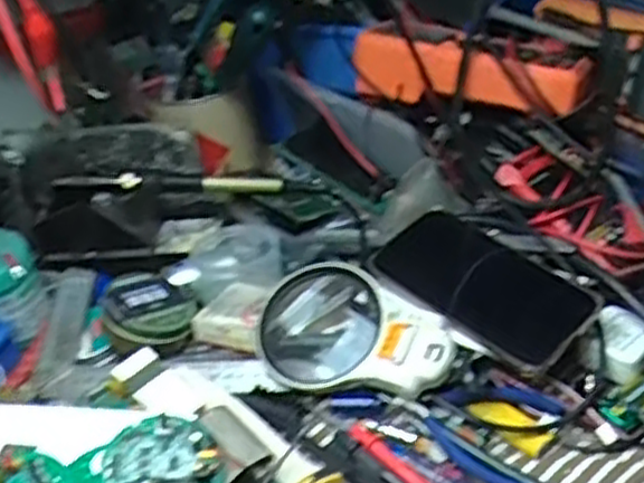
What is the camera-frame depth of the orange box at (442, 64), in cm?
61.5
